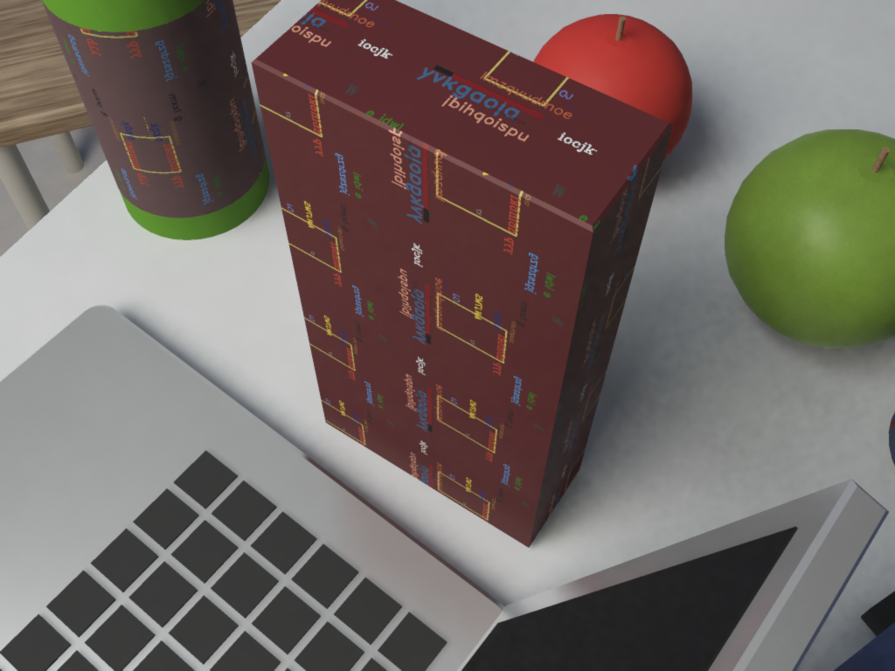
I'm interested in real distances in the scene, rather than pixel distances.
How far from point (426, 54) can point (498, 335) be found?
7.2 centimetres

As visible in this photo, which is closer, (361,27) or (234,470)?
(361,27)

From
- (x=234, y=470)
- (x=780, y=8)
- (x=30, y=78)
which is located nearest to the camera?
(x=234, y=470)

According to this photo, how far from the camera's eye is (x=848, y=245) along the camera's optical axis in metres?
0.343

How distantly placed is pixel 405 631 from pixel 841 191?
0.693ft

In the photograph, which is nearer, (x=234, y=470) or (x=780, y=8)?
(x=234, y=470)

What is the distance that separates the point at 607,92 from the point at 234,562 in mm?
228

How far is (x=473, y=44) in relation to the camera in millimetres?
233

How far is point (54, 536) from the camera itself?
0.343 meters

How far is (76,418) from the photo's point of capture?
368 millimetres

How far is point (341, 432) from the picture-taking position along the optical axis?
0.379 meters

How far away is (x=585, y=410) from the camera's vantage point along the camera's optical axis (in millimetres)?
311

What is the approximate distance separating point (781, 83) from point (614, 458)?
0.735 ft

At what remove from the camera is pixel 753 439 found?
1.240 feet

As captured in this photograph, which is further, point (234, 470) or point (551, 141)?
point (234, 470)

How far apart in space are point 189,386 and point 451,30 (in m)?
0.194

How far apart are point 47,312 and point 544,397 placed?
0.238 m

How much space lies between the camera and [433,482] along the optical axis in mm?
360

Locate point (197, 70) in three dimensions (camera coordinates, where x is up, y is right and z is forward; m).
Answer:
(0.096, -0.090, 0.359)

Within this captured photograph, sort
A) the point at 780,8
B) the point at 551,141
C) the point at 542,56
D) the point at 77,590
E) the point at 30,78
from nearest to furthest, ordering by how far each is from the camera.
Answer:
the point at 551,141
the point at 77,590
the point at 542,56
the point at 780,8
the point at 30,78

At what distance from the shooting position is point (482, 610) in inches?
12.99

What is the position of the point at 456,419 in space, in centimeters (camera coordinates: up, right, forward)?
(-2.6, 0.3, 30.9)

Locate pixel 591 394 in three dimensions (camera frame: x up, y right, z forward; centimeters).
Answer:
(-1.8, 4.4, 30.6)
